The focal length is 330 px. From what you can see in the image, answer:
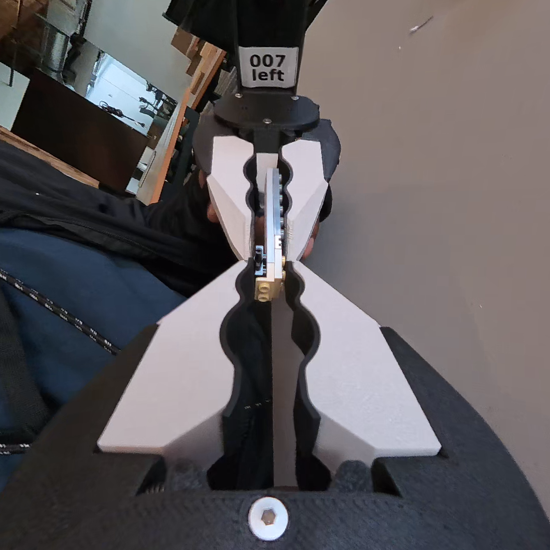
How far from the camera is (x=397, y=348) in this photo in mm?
88

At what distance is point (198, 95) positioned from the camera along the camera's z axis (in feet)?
8.134

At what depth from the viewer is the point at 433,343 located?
0.564 feet

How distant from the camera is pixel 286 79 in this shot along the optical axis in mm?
241

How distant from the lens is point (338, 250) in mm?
266

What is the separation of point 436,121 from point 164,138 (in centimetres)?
221.5

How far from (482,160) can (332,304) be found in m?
0.152

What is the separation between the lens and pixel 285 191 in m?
0.181

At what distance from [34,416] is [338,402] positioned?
0.203 m

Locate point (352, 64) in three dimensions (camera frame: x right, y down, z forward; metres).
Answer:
(0.083, -0.227, 0.374)

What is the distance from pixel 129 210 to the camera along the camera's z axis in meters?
0.408

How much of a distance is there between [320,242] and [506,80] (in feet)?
0.510

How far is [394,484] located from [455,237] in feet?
0.531

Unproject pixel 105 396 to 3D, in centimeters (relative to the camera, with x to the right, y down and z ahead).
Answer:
(-3.8, 2.7, 7.1)

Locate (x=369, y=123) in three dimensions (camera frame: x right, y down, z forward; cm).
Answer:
(8.3, -13.3, 30.2)

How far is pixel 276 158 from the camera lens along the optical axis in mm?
231

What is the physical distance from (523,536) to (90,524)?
68mm

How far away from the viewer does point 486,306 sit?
15.8cm
